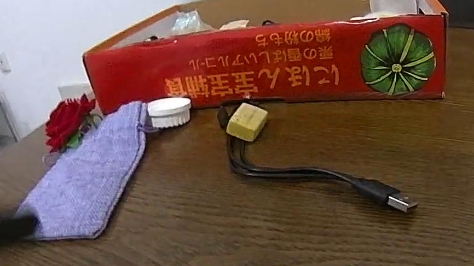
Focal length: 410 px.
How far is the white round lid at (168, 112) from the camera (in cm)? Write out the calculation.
Real size ≈ 3.5 cm
Edge pixels: (148, 115), (190, 110)
Apparent size = √((190 − 148)² + (115 − 110)²) = 42 px
Distance = focal length × real size ÷ apparent size = 410 × 3.5 ÷ 42 = 34.2 cm
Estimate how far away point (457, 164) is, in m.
0.23
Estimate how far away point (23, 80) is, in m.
1.25
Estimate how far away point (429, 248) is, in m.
0.18
